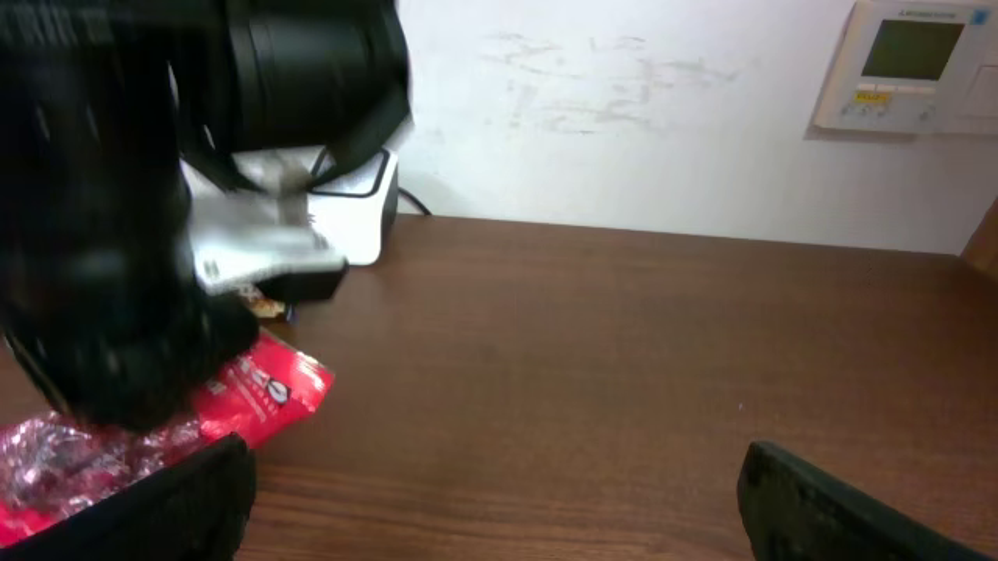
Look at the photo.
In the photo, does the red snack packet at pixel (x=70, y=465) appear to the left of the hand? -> yes
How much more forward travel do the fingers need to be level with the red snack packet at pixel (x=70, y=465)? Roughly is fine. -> 4 inches
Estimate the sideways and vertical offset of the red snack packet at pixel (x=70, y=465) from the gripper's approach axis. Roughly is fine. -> left by 8 inches, down by 4 inches
